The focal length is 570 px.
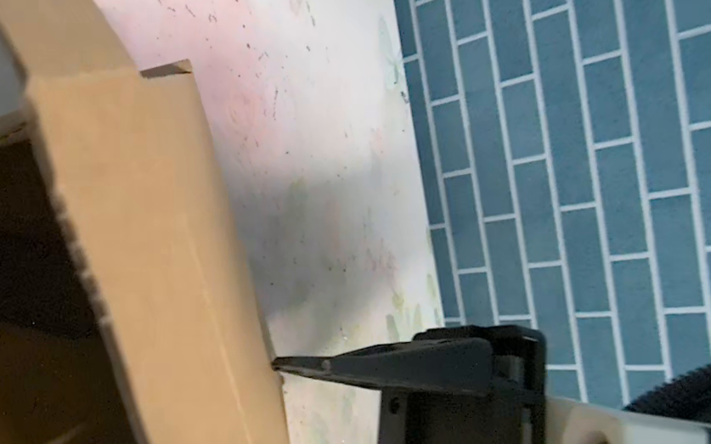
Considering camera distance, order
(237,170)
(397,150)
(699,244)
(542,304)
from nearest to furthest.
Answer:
(237,170), (397,150), (699,244), (542,304)

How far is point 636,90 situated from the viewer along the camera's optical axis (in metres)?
0.79

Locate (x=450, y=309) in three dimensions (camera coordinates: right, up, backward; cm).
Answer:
(11.7, -11.6, -88.5)

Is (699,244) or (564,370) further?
(564,370)

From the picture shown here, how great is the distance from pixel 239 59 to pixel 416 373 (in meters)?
0.24

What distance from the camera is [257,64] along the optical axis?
0.41m

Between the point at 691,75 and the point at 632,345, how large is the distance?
0.954 ft

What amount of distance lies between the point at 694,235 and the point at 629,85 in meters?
0.17

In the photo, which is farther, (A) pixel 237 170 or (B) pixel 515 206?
(B) pixel 515 206

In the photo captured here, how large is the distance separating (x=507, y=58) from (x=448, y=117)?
0.09 meters

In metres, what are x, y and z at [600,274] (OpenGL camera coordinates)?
(0.271, -0.062, -0.828)

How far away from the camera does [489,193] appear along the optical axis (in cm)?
84.7

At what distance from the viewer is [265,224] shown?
0.40m

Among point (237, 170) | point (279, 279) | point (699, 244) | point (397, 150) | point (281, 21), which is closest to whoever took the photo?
point (237, 170)

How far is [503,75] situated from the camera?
819mm

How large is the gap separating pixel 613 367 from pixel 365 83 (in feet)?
1.53

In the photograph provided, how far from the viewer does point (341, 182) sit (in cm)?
53.4

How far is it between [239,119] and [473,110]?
0.51 meters

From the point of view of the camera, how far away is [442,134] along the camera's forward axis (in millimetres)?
850

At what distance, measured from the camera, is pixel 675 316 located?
32.07 inches

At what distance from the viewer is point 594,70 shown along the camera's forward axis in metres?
0.80

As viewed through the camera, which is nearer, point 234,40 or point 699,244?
point 234,40

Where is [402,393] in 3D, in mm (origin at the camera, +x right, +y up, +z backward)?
(17, -70, -265)
